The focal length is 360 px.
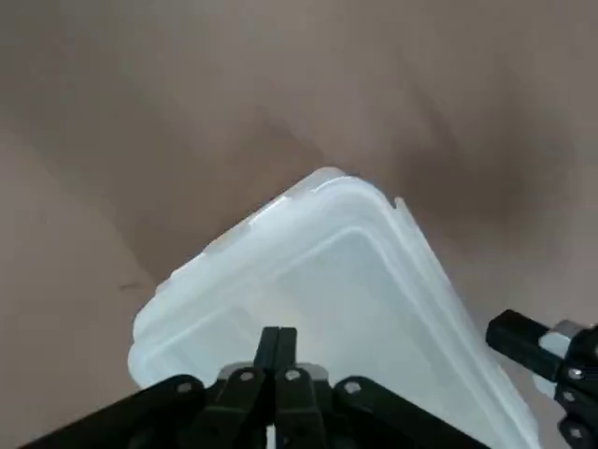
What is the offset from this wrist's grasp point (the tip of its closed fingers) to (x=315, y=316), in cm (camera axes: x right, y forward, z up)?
(1.7, 7.0, -0.3)

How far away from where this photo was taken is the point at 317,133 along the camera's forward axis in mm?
270

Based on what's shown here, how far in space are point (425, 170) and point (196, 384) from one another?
232 millimetres

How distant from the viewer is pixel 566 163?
28.0 cm

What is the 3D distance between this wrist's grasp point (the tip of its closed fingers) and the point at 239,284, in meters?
0.033

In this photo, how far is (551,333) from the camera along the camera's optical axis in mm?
193

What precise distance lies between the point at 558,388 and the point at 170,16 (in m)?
0.326

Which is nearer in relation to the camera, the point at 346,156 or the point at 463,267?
the point at 346,156

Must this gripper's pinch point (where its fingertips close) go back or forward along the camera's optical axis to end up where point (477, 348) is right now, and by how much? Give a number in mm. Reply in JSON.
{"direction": "forward", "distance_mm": 39}

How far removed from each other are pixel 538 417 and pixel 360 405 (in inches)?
14.10

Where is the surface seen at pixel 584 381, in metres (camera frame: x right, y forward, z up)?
(0.142, 0.180, -0.076)

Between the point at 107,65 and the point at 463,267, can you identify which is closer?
the point at 107,65

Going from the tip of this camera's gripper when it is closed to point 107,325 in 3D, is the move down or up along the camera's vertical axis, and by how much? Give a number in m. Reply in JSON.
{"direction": "down", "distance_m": 0.032}

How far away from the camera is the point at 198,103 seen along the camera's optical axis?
262 millimetres

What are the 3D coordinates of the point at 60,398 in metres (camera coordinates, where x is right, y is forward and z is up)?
(-0.220, 0.329, -0.154)

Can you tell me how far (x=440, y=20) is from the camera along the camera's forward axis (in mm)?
250

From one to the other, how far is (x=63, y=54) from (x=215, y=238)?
167mm

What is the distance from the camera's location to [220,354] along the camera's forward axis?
0.579 ft

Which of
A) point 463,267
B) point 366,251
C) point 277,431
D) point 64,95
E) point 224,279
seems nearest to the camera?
point 277,431

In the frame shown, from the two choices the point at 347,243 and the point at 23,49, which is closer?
the point at 347,243

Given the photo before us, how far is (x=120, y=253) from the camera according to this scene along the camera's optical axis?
0.292 m

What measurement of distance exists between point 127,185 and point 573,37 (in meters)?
0.342

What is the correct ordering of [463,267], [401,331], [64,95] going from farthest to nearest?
[463,267]
[64,95]
[401,331]

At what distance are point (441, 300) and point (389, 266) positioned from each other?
34mm

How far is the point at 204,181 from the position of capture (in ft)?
0.911

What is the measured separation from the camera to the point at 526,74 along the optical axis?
0.857 ft

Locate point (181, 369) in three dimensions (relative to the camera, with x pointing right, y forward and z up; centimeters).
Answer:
(-5.6, 17.0, -6.6)
